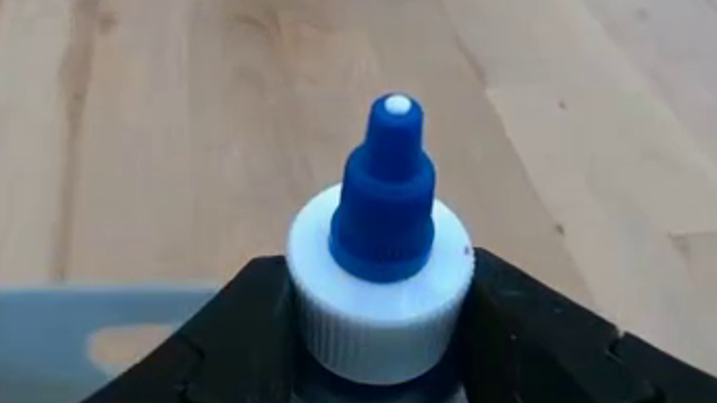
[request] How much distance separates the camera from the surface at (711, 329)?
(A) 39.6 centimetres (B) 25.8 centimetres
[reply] B
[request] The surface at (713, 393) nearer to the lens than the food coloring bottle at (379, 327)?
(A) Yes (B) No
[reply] A
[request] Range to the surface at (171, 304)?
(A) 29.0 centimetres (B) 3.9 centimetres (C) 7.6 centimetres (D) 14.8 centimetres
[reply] D
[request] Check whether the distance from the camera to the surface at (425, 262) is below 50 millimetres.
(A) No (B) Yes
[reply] A
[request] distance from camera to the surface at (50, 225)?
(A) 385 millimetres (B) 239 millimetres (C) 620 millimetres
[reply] B
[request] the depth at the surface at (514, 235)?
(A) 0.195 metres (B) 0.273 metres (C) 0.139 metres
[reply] B
